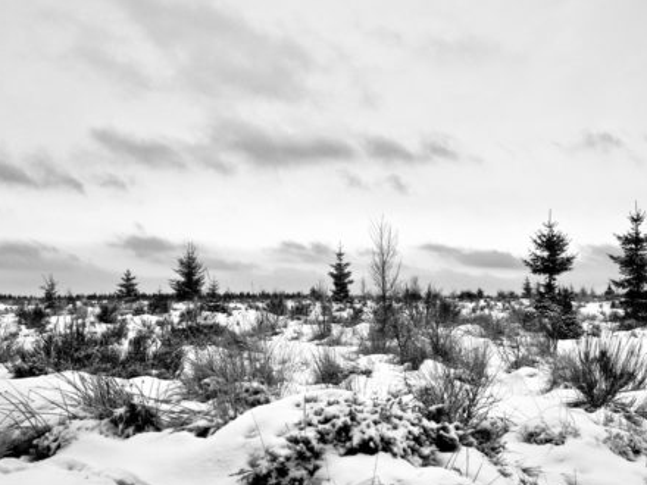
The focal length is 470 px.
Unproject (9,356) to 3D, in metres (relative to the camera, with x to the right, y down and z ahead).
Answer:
(-4.09, 1.49, 6.17)

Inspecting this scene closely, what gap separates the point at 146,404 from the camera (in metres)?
3.32

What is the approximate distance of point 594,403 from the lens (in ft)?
15.2

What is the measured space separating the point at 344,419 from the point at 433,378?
2015mm

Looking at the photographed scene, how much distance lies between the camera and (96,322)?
11173 millimetres

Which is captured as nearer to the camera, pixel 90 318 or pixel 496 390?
pixel 496 390

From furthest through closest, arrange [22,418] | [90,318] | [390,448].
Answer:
[90,318], [22,418], [390,448]

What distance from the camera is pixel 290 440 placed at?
260 cm

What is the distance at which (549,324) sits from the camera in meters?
8.92

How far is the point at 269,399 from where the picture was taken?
365 centimetres

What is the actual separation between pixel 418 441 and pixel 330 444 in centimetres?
52

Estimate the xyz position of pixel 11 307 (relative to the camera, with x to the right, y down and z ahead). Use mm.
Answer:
(-10712, 2259, 16190)

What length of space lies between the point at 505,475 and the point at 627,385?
3.21 m

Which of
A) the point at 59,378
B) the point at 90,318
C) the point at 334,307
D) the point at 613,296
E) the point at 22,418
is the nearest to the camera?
the point at 22,418

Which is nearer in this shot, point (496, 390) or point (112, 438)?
point (112, 438)

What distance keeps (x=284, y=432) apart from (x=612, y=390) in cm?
371

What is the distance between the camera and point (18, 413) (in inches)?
129

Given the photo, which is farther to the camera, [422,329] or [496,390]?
[422,329]

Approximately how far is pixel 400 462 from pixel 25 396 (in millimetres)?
2870

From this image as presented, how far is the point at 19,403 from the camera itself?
3.14 m

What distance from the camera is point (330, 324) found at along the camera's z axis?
29.2ft

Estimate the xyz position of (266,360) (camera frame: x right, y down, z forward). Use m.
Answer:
(-0.54, 1.14, 4.55)

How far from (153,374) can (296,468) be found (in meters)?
3.08
